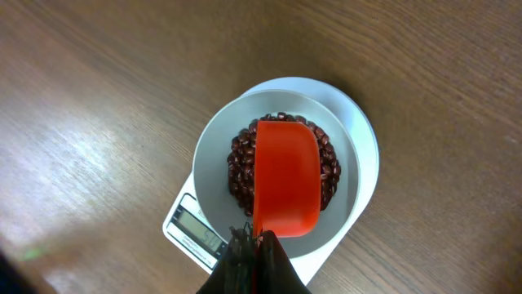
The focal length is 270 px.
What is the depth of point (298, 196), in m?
0.117
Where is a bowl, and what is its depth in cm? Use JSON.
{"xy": [272, 101], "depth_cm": 20.0}
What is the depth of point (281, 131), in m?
0.126
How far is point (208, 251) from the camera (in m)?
0.272
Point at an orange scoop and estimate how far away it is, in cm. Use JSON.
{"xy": [287, 171], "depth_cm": 11.8}
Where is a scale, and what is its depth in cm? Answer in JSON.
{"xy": [188, 229], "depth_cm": 27.7}
